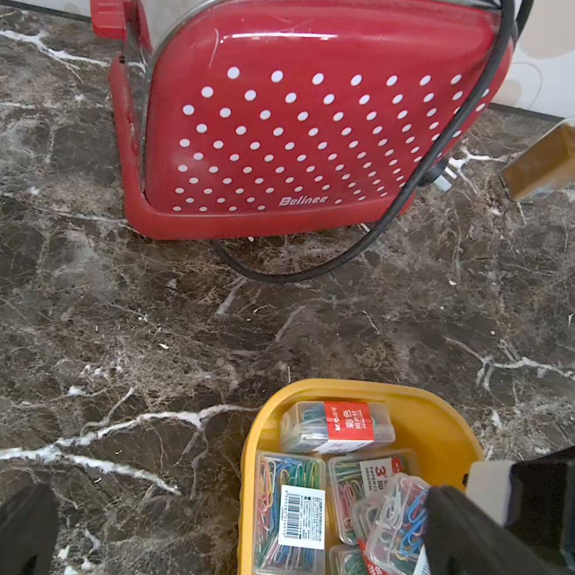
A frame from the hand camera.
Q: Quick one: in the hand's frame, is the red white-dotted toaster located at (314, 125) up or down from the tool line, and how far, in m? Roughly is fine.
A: Up: 0.06 m
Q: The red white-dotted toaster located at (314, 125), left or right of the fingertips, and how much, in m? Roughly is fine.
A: Right: 0.05 m
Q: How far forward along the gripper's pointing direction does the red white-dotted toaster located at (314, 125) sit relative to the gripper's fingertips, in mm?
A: 196 mm
